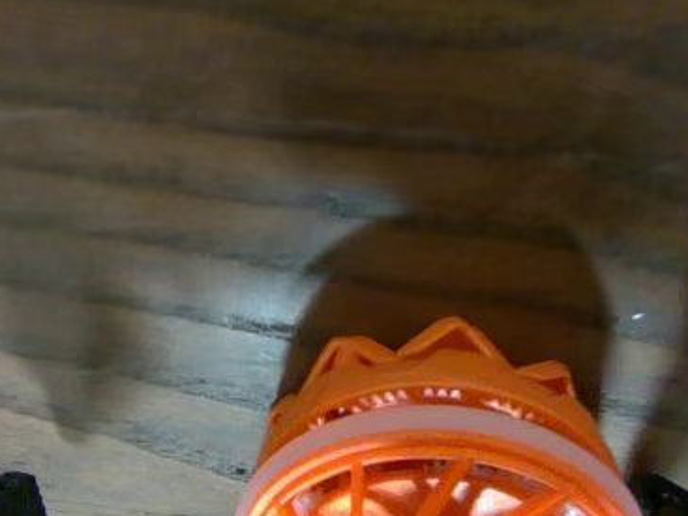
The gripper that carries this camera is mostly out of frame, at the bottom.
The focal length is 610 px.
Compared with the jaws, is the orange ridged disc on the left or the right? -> right
